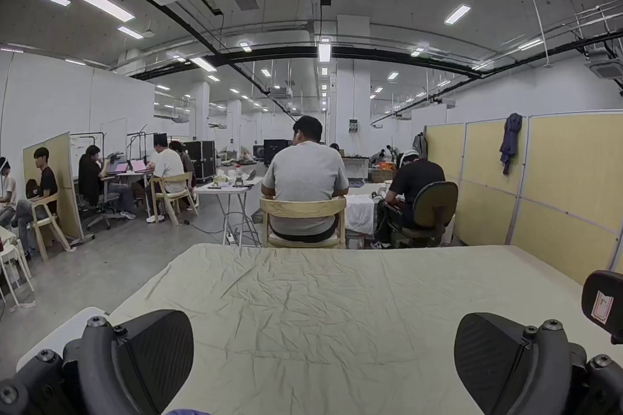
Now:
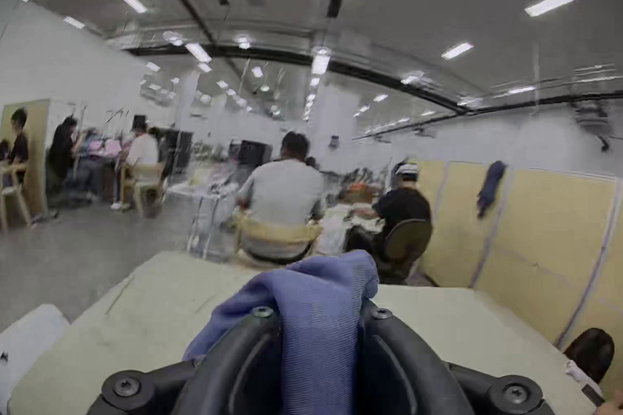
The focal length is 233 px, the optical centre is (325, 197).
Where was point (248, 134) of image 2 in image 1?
[269, 134]
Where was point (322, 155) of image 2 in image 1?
[344, 141]
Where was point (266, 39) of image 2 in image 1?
[266, 39]
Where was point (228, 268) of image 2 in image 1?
[261, 249]
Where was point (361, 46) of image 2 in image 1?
[361, 27]
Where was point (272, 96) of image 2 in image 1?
[285, 93]
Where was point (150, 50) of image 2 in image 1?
[156, 72]
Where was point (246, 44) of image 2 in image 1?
[248, 48]
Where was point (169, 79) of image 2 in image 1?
[181, 96]
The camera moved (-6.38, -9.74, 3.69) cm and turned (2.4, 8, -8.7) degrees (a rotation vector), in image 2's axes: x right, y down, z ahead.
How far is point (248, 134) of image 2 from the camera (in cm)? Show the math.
Same point in image 1: (269, 134)
Lens distortion: small
Without the rotation = (269, 134) rotated by (-2.4, -8, 8.7) degrees = (244, 132)
Shift in x = 244 − 248 = -4 px, too small to triangulate
Depth ≈ 673.1 cm
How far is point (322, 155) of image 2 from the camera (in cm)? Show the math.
Same point in image 1: (344, 141)
Lens distortion: small
Without the rotation = (344, 141) rotated by (-2.4, -8, 8.7) degrees = (319, 152)
Shift in x = 319 − 322 = -3 px, too small to triangulate
Depth ≈ 663.0 cm
